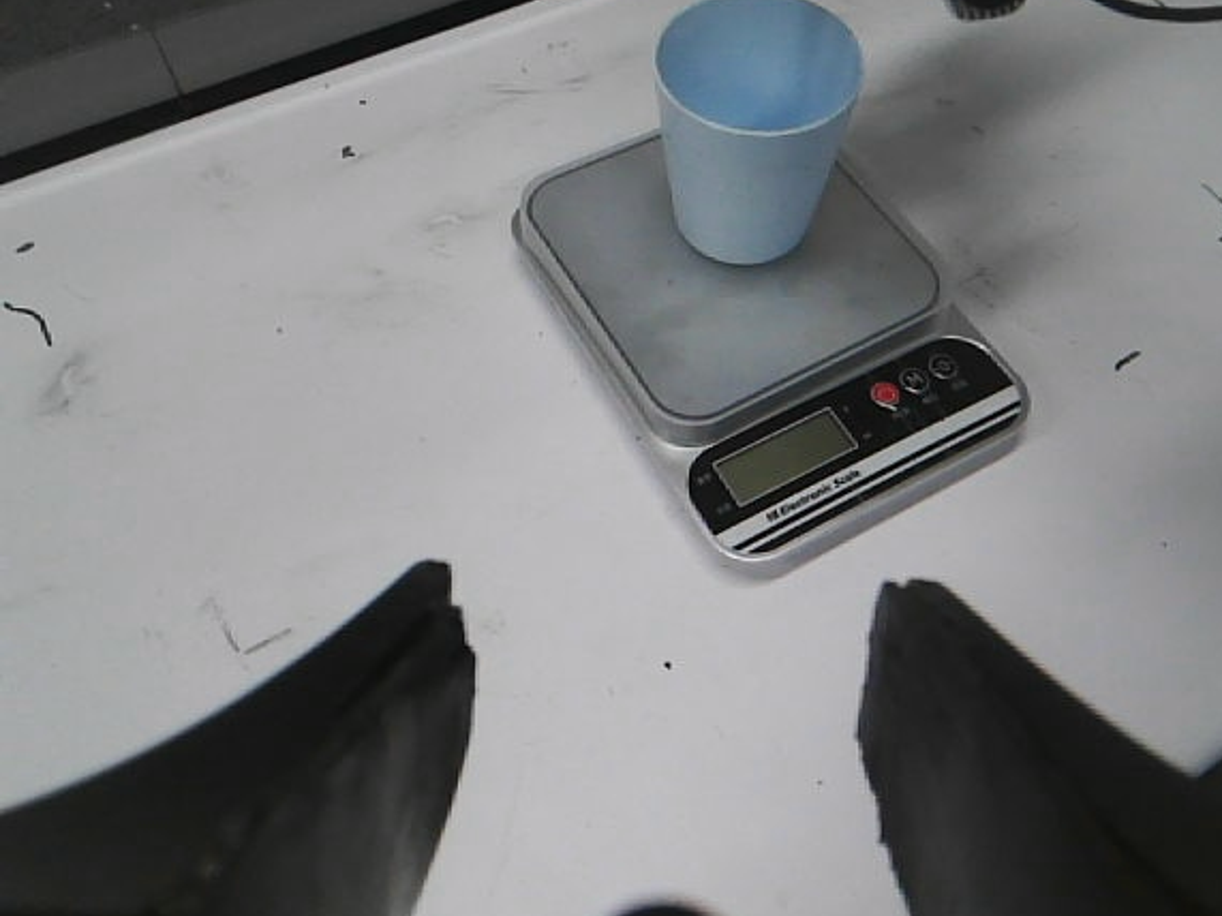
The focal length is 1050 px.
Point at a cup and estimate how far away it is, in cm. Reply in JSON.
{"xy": [758, 67], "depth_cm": 41.2}
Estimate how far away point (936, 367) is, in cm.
42.5
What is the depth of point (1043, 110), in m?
0.542
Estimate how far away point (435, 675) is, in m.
0.107
